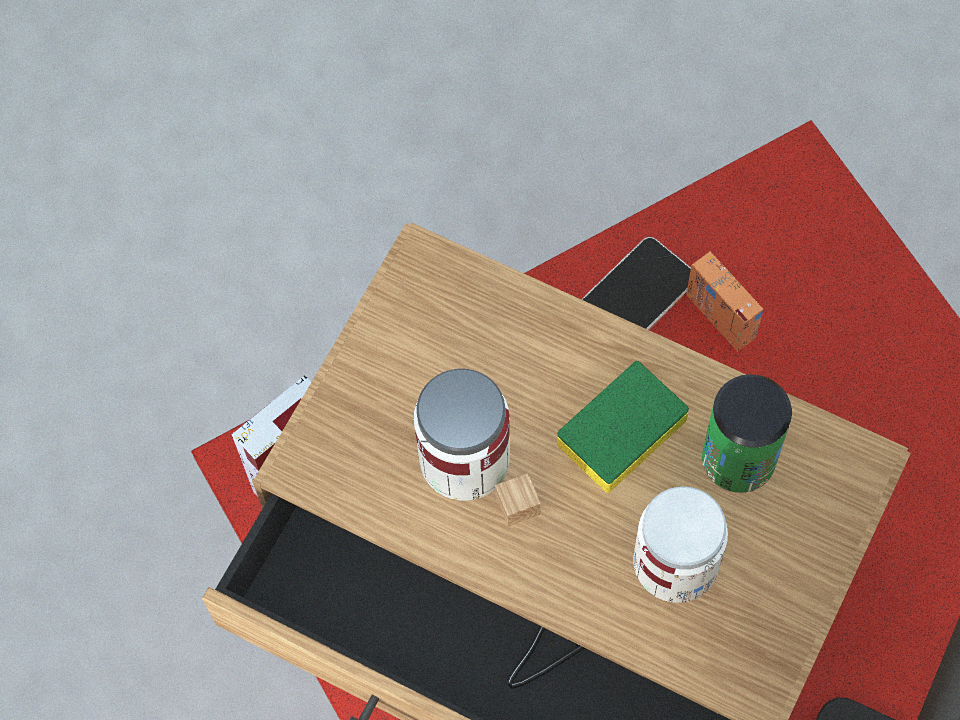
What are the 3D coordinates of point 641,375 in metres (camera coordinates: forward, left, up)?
(1.771, -0.145, -0.014)

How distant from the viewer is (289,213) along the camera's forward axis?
2910mm

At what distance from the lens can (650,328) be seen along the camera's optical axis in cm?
215.2

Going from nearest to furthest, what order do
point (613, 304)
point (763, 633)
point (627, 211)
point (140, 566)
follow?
1. point (763, 633)
2. point (613, 304)
3. point (140, 566)
4. point (627, 211)

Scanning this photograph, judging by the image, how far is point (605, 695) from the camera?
1.78 m

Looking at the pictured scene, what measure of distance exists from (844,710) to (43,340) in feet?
4.48

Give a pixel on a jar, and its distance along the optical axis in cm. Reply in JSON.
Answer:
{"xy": [680, 544], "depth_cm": 162.9}

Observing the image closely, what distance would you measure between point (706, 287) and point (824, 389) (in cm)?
17.0

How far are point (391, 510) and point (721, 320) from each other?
53.0 cm

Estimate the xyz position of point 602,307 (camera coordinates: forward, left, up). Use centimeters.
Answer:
(215.8, -13.4, 5.7)

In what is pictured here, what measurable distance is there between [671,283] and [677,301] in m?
0.02

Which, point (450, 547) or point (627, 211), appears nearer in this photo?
point (450, 547)

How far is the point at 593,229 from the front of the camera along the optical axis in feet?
9.48

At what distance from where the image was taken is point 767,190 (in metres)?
2.22

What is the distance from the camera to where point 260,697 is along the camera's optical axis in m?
2.62

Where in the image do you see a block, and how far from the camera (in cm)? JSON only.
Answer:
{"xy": [518, 499], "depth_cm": 172.6}

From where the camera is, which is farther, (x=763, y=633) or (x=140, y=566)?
(x=140, y=566)

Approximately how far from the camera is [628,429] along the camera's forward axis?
1.75 metres

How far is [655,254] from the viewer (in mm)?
2182
